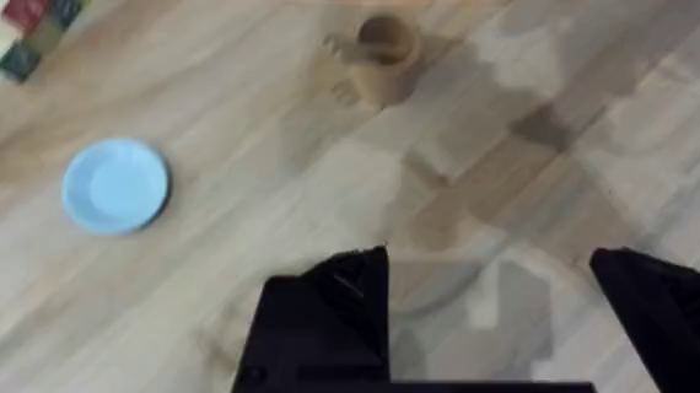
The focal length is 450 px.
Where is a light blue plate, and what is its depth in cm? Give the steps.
Pixel: (116, 184)
Endpoints: (60, 186), (170, 186)
Span in pixels = 170 − 60 = 110 px
Physical span ≈ 8.4 cm
Depth = focal length × physical span ÷ span in pixels = 450 × 8.4 ÷ 110 = 34.4 cm
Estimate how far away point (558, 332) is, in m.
0.365
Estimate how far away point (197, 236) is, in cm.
36.1
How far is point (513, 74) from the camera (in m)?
0.409
